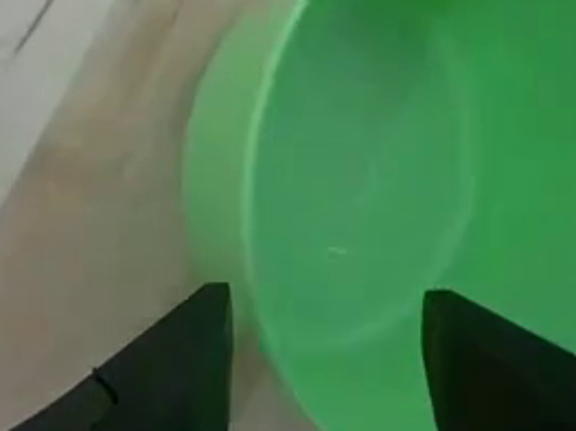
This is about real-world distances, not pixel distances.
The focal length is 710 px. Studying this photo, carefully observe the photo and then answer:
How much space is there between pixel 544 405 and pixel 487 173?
152mm

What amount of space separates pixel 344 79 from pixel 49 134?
0.267ft

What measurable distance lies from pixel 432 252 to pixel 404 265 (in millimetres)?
11

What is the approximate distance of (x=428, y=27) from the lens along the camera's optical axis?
0.199 m

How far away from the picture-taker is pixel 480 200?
0.216 meters

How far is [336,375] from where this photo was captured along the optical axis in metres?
0.185

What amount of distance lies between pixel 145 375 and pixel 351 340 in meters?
0.129

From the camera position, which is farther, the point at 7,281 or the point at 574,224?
the point at 574,224

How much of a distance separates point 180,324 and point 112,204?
2.83 inches

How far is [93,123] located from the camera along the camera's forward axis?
15.1 cm

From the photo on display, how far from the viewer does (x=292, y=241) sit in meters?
0.187

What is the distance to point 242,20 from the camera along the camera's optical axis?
162 mm

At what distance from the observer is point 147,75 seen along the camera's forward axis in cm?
15.8

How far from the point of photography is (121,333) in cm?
16.2

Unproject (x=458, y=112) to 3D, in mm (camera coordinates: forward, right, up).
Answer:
(212, 51, 31)

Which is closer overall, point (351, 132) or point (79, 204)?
point (79, 204)

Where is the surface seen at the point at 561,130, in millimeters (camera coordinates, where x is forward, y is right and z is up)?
(200, 77, 24)

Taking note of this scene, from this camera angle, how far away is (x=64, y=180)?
5.85 inches

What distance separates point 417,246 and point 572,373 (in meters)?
0.135

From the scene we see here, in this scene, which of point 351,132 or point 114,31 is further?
point 351,132

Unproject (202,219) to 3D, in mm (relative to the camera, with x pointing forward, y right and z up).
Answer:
(151, -18, -1)
